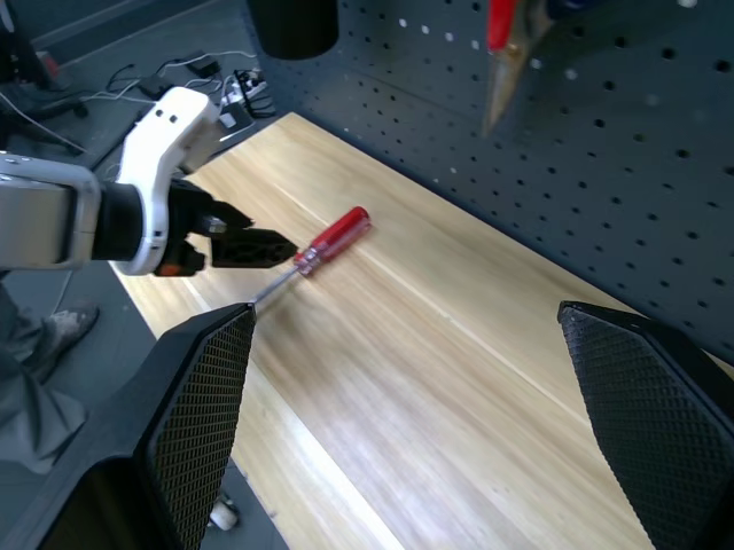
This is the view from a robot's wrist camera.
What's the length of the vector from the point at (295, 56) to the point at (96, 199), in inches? Looks like 7.6 in.
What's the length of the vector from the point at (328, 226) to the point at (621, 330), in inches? Looks like 15.1 in.
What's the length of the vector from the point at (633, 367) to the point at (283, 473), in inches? Looks like 11.1 in.
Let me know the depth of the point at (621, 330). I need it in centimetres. I'd estimate 8.0 cm.
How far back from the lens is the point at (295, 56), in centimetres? 35.5 cm, roughly.
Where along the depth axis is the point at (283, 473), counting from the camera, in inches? 12.2 in or so.
